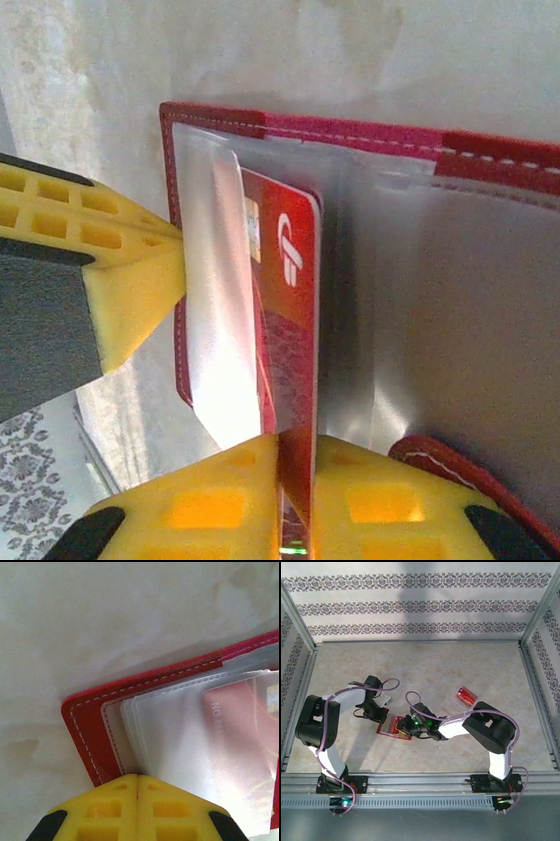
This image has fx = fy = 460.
[request] I'd like the distance from the camera to the red credit card at [288, 274].
[reply] 0.080 metres.
[request] For the fingers to point straight at the red credit card at [288, 274], how much horizontal and vertical travel is needed?
[reply] Left: 0.001 metres / up: 0.039 metres.
